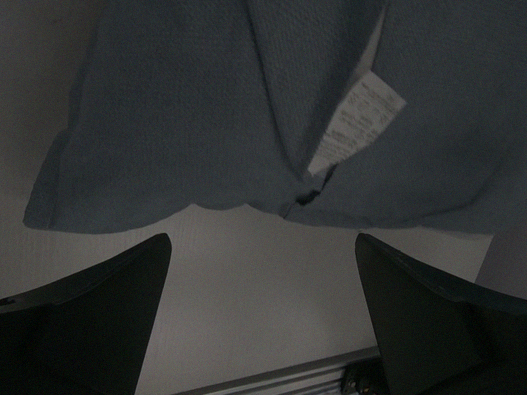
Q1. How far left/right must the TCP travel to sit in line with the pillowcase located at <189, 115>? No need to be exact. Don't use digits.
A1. Four centimetres left.

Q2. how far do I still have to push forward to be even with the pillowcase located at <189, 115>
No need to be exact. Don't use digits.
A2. Eight centimetres.

